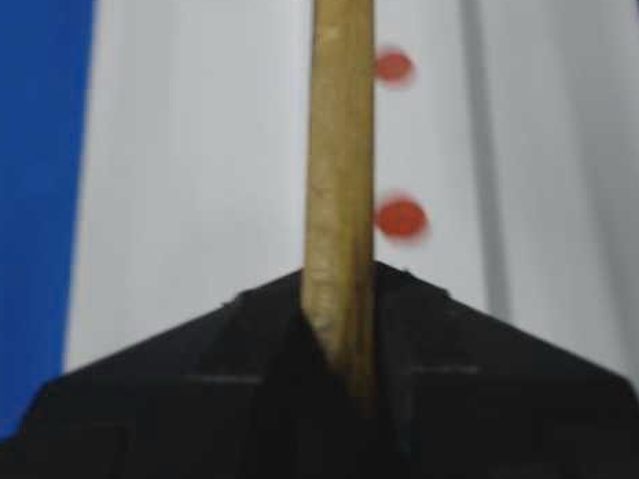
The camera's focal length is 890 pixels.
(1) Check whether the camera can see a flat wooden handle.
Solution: Yep
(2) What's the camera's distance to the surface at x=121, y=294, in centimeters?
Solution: 31.9 cm
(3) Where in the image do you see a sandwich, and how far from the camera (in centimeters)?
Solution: Not in frame
